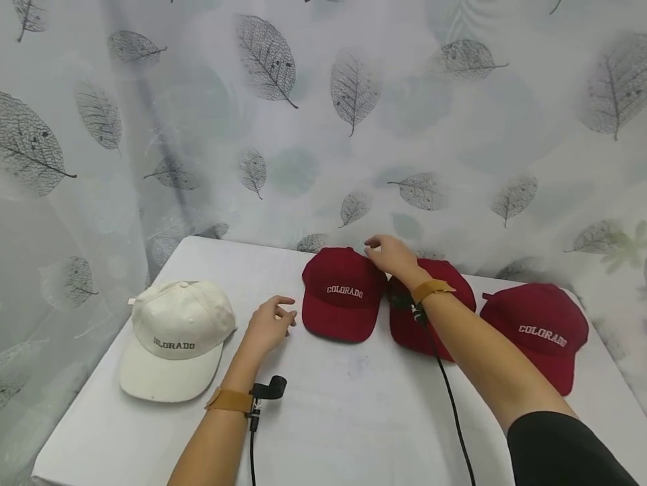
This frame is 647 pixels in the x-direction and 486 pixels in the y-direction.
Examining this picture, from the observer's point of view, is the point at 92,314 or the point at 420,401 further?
the point at 420,401

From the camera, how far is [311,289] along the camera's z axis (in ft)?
2.424

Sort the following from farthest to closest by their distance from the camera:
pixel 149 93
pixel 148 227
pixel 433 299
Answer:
pixel 148 227
pixel 149 93
pixel 433 299

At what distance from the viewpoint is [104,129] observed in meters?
0.470

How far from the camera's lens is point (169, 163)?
0.707 meters

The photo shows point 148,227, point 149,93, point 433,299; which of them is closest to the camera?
point 433,299

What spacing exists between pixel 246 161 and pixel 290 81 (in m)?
0.208

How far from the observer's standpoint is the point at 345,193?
2.459 ft

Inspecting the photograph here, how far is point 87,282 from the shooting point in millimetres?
491

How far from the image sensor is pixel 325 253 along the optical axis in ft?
2.493

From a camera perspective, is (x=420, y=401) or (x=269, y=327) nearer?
(x=269, y=327)

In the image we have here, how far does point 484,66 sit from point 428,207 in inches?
12.30

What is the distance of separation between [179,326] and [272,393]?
19.6cm

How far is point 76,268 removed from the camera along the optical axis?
448 mm

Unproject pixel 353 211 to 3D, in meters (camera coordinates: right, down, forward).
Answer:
(0.070, -0.083, 0.769)

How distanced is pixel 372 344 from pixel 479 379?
25.5 cm

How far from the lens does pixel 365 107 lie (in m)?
0.601

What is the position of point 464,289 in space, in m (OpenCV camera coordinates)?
(0.311, 0.114, 0.750)

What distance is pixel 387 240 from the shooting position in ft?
2.183

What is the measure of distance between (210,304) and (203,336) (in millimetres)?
64

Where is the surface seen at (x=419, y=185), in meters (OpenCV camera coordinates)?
(0.210, -0.139, 0.734)

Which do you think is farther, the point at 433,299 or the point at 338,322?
the point at 338,322

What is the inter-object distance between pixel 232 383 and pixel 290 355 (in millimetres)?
200
